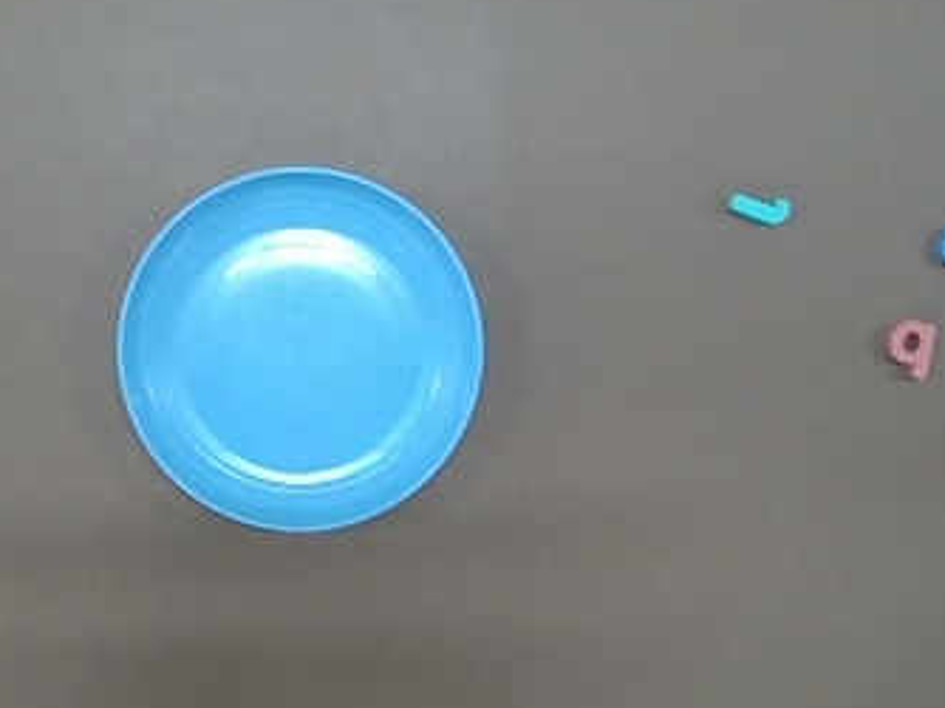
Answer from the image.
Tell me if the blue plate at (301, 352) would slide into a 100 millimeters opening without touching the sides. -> no
